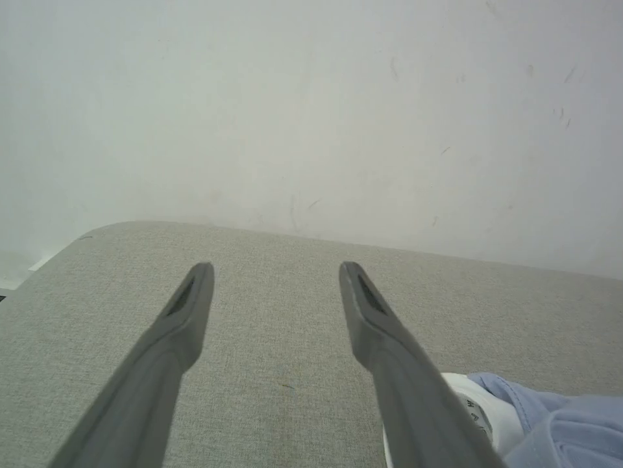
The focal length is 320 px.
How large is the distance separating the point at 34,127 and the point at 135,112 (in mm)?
198

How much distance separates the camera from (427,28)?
45.8 centimetres

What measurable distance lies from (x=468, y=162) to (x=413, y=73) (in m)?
0.19

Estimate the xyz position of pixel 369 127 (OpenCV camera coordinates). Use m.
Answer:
(0.094, -0.176, 0.535)

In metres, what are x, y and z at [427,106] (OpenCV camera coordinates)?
(0.182, -0.201, 0.518)

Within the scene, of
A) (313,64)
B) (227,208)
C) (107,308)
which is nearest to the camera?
(107,308)

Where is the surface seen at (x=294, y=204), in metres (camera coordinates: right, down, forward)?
(-0.034, -0.056, 0.614)

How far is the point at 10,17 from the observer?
1.399 feet

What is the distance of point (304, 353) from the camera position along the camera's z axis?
26.8cm

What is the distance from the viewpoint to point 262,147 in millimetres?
552

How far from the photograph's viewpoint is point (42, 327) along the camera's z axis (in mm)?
260

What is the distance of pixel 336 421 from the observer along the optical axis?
0.22 m

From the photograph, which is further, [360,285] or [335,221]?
[335,221]

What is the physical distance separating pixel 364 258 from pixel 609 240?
0.59m

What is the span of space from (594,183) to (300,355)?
65.0 centimetres

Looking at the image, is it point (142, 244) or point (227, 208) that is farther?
point (227, 208)

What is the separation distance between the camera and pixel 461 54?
0.48 meters

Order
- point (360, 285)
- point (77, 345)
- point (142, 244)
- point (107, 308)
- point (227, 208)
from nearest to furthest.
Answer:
1. point (360, 285)
2. point (77, 345)
3. point (107, 308)
4. point (142, 244)
5. point (227, 208)

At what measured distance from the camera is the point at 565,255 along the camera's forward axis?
0.69m

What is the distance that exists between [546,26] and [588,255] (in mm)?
477

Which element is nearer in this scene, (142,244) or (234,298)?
(234,298)

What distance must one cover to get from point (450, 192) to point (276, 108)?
1.138ft

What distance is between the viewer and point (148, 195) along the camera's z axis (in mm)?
602
